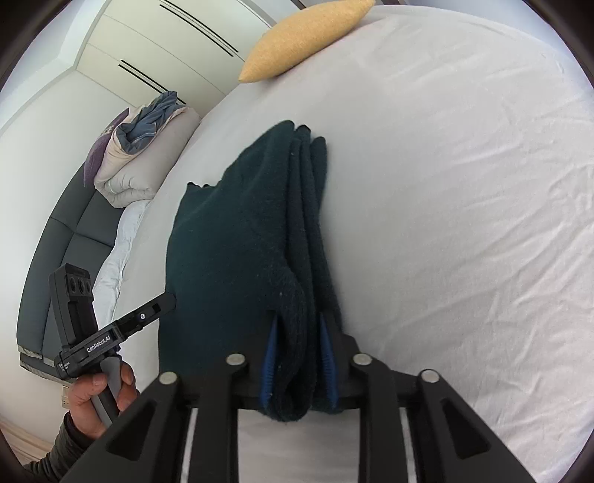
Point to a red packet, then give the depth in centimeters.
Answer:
can't see any red packet
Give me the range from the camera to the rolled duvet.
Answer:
90.2 centimeters
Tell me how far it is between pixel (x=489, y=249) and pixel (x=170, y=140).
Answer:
139.8 centimeters
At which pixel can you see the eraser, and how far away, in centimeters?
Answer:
no eraser in this image
